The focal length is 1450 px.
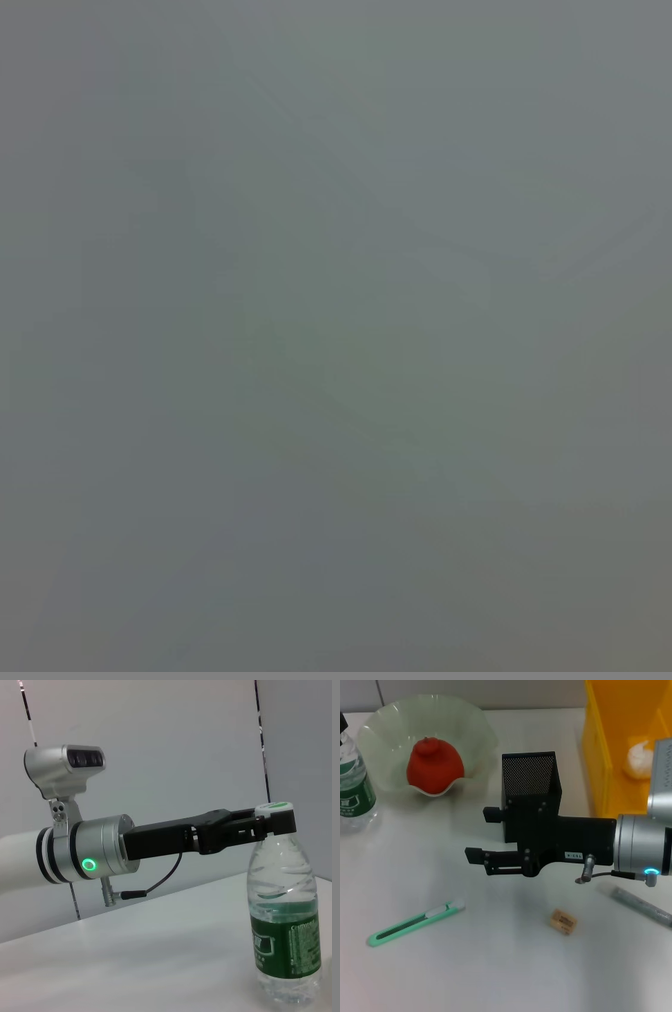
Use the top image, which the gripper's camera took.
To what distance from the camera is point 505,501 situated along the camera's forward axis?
530mm

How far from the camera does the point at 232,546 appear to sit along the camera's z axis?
1.587 feet

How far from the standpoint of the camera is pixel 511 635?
52.7cm

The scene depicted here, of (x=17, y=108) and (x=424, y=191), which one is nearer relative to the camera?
(x=17, y=108)

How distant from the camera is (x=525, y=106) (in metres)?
0.542

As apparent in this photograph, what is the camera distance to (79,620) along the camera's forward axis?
0.461m

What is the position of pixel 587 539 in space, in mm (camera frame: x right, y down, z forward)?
(92, 75, 544)

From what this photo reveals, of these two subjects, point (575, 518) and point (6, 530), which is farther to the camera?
point (575, 518)

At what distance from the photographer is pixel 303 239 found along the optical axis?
0.500 m

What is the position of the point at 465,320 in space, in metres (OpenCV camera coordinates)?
(0.046, -0.006, 0.527)

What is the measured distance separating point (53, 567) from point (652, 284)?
0.252 metres

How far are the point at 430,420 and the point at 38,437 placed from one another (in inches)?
5.57

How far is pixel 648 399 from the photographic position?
1.840 ft

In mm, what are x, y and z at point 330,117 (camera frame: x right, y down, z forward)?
(-2, -76, 506)

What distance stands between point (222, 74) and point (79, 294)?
91 mm

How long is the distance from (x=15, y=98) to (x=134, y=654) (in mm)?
183

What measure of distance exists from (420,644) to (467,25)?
0.730ft

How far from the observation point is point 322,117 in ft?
1.658

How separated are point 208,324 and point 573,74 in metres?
0.175

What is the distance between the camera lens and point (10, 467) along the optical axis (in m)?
0.453
